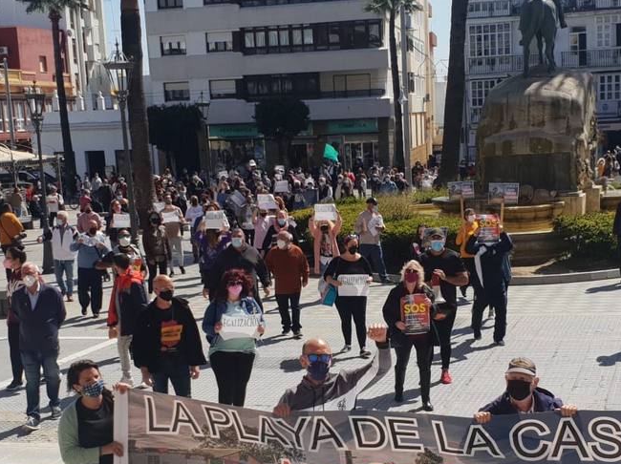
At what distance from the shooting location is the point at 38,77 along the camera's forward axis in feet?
239

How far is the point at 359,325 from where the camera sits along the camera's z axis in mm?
13169

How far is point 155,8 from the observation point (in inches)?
2361

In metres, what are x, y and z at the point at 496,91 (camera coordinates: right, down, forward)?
(4.01, -3.04, 24.09)

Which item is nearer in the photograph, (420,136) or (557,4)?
(557,4)

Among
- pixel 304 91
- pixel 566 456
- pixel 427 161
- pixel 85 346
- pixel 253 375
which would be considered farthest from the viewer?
pixel 427 161

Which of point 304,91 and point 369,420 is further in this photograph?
point 304,91

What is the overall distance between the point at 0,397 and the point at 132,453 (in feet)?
21.9

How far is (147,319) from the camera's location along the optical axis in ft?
31.4

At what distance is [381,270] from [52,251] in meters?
5.83

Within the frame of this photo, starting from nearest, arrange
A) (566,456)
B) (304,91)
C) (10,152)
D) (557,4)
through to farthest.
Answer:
(566,456) → (557,4) → (10,152) → (304,91)

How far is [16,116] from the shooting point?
224 ft

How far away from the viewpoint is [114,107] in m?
63.2

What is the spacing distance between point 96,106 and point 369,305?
5383cm

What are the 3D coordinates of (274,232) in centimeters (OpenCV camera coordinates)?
(-57, 1, 1794)

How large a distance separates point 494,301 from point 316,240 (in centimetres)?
573

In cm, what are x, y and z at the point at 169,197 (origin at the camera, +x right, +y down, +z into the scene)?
(-370, -91, 2959)

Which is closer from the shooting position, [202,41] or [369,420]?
[369,420]

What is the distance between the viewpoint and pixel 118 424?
6.39m

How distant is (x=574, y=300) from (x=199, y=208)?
9.90m

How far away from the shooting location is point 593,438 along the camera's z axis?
557 cm

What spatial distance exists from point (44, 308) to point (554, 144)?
47.4 ft

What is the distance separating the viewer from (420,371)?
1069 cm
